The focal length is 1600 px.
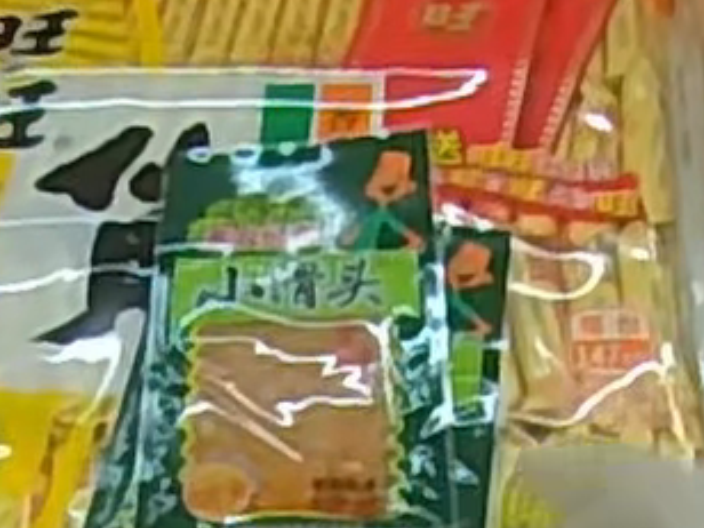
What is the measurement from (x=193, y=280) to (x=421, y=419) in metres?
0.097

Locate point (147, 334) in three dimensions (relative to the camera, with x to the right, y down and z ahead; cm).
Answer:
(-6.9, 2.4, 53.1)

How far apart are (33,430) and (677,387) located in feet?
0.693

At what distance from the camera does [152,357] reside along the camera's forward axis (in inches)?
20.65

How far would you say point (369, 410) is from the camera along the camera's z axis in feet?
1.655

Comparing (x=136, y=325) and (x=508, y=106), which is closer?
(x=136, y=325)

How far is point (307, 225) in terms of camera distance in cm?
55.9

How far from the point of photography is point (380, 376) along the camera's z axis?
513mm

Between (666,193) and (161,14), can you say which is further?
(161,14)

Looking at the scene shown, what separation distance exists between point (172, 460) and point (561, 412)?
0.126 metres

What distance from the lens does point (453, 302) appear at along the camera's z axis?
0.538m

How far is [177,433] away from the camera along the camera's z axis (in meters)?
0.500

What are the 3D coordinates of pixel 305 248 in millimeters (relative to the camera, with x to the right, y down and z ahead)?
(-16, -5, 553)

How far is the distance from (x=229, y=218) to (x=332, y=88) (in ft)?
0.290

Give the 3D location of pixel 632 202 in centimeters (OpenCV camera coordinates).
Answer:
(9.9, -2.2, 57.9)

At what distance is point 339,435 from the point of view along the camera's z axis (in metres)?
0.499

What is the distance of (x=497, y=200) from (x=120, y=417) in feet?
0.529

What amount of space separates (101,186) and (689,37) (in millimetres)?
253

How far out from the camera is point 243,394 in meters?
0.509

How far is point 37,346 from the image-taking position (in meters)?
0.537
